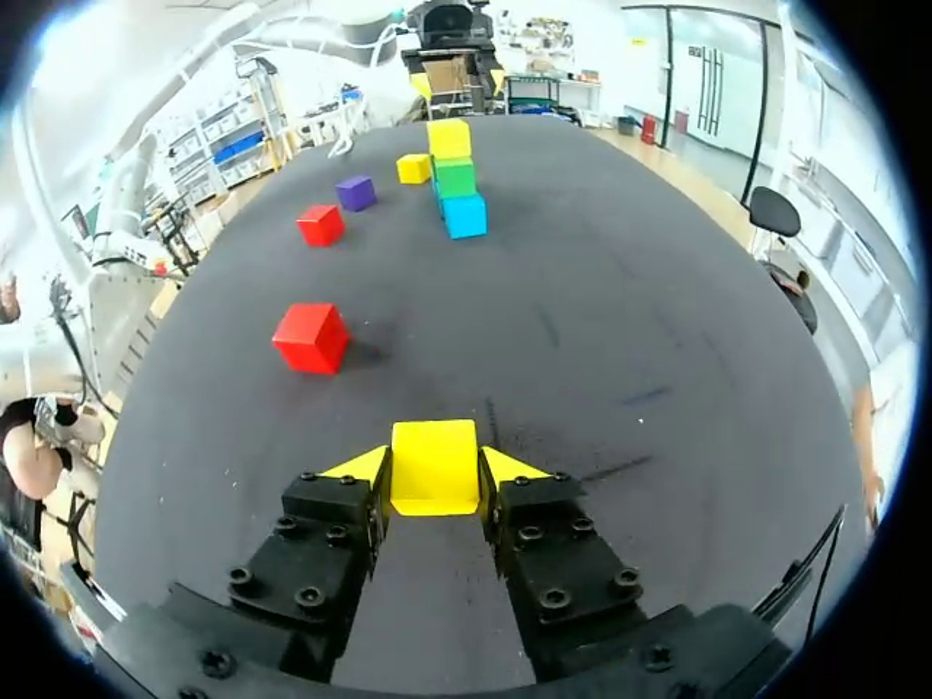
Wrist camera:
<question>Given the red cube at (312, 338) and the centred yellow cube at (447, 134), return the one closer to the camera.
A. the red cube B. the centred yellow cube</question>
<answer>A</answer>
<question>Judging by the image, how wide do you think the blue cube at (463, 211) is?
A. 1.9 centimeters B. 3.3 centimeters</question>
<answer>B</answer>
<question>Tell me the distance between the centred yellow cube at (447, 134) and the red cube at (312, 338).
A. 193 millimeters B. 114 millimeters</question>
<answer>A</answer>
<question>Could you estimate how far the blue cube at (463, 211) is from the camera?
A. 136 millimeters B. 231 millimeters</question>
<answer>B</answer>
